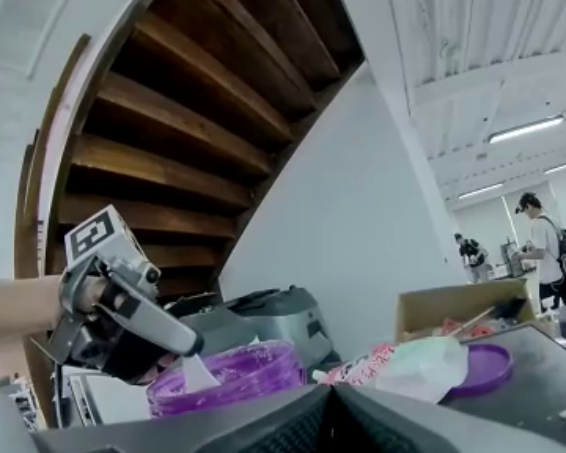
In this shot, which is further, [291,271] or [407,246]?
[291,271]

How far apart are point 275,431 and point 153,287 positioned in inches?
10.21

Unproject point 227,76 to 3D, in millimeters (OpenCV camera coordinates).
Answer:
(-311, -775, 1184)

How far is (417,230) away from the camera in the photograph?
1.280 m

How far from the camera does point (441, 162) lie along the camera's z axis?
337.2 cm

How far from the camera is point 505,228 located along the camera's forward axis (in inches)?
121.47

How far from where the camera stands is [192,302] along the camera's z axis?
0.671 metres

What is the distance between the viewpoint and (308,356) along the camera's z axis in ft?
3.435

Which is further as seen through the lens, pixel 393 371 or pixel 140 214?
pixel 140 214

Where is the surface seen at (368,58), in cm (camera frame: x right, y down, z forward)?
(50.4, -114.0, 138.7)

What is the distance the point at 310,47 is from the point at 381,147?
2.493 ft

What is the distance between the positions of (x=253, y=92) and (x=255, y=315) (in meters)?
1.248

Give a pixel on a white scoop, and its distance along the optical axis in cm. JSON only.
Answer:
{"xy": [197, 368], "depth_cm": 18.2}

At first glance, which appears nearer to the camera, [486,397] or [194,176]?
[486,397]

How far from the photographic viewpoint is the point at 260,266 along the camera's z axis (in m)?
1.774

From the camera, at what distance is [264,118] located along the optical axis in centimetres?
144.0

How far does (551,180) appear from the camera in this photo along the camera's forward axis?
2.831 m

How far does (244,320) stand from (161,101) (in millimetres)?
1042
